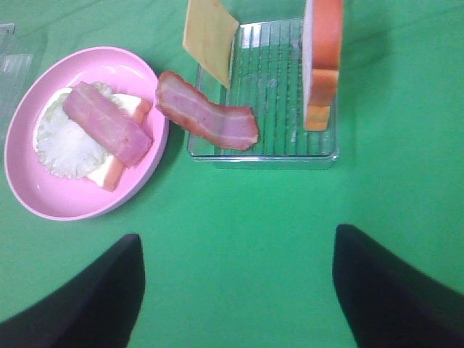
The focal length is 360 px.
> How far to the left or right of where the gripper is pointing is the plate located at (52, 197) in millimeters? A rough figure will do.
To line the gripper up with the plate located at (52, 197), it needs to move 197 millimeters left.
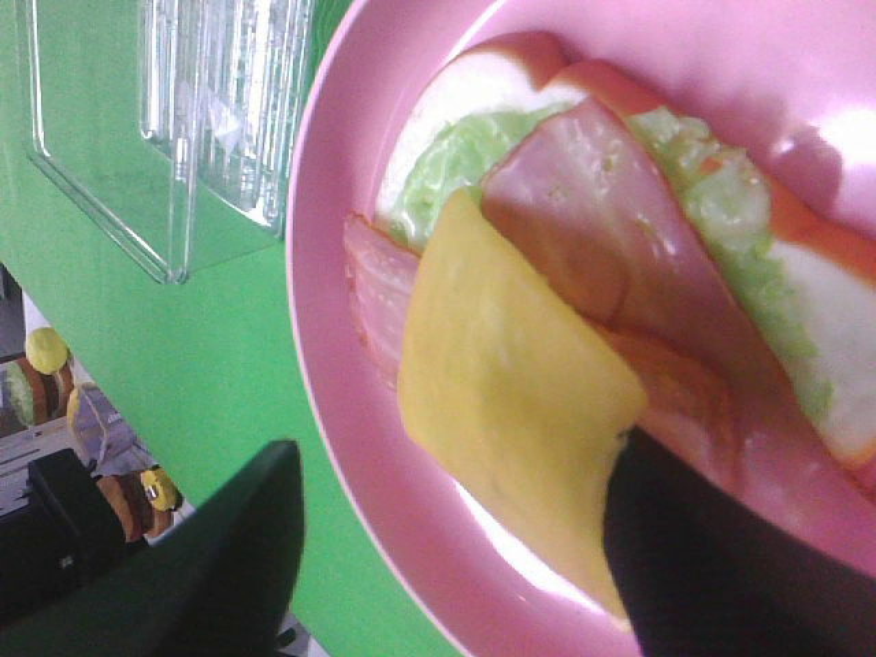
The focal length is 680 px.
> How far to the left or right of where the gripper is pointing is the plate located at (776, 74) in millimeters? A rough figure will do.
To line the gripper up with the plate located at (776, 74), it needs to move 68 millimeters right.
